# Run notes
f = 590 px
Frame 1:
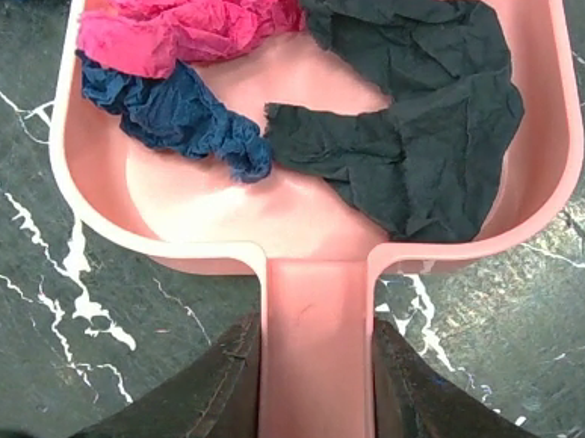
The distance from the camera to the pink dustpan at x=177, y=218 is 183 millimeters.
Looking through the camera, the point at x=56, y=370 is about 210 millimeters away.
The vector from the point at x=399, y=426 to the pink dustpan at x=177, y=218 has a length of 118 millimeters.
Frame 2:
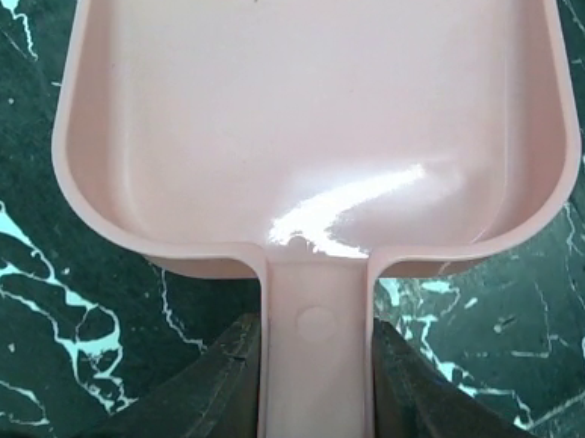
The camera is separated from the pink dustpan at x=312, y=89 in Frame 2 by 186 millimeters.
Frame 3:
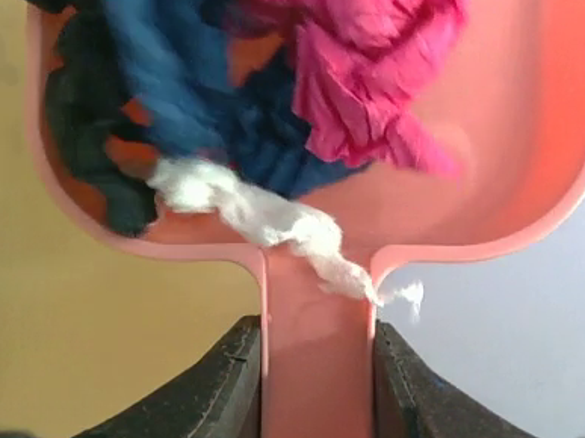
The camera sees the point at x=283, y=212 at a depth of 144 millimeters.
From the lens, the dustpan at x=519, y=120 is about 165 millimeters away.
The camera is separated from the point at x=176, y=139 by 142 millimeters.
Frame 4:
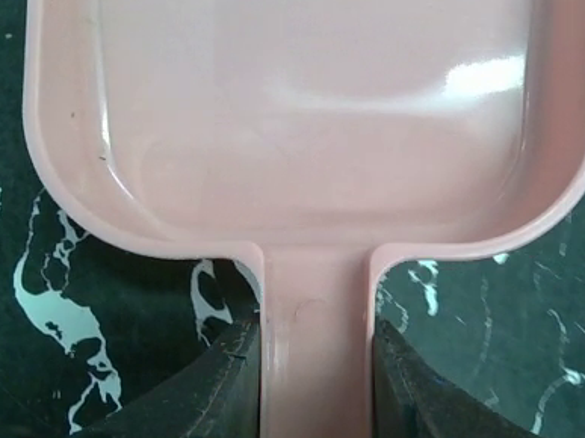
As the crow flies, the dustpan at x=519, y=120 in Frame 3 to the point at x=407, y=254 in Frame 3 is 60 millimeters.
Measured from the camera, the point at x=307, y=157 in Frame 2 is 179 millimeters away.
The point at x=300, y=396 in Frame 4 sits 129 millimeters from the camera.
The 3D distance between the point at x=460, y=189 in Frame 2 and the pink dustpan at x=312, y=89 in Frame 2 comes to 55 millimeters.
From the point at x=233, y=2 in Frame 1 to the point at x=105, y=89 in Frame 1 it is 47 millimeters.
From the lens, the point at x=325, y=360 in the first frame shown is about 134 millimeters away.
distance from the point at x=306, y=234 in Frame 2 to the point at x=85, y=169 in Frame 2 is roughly 62 millimeters
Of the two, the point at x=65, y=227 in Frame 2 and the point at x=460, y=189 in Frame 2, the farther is the point at x=65, y=227 in Frame 2.
